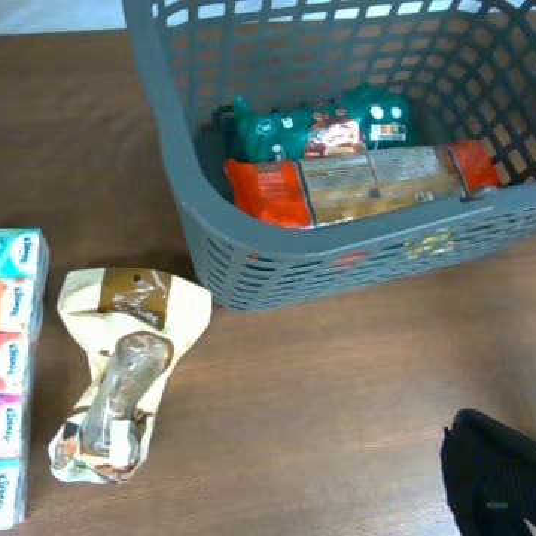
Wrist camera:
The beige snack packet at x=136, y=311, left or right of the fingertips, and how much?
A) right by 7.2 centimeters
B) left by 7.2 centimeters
B)
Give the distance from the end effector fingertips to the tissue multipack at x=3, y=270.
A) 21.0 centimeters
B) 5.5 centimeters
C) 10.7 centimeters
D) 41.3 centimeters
D)
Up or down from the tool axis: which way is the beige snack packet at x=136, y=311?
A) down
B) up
A)
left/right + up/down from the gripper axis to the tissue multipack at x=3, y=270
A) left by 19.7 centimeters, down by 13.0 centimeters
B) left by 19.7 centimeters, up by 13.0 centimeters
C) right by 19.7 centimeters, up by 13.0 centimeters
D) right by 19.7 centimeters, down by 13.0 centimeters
A)
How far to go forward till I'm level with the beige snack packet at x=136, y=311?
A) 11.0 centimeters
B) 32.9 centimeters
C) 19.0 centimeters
B)
